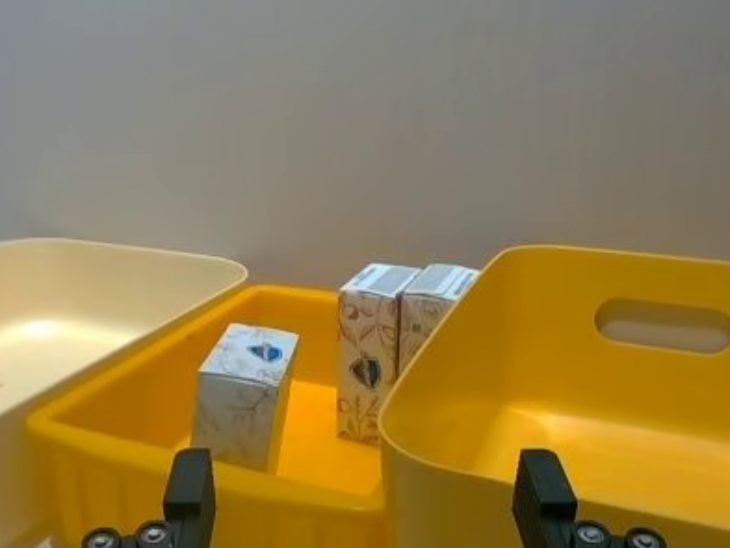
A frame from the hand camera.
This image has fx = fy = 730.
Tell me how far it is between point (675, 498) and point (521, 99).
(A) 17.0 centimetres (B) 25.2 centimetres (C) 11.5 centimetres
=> B
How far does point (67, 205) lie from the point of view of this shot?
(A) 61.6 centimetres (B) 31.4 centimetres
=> A
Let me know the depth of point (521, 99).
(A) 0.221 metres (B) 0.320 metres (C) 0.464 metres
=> C
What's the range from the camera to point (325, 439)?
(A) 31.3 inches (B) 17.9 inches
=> B
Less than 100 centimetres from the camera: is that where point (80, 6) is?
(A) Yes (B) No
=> A
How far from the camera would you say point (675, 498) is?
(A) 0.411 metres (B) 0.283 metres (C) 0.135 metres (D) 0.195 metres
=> A
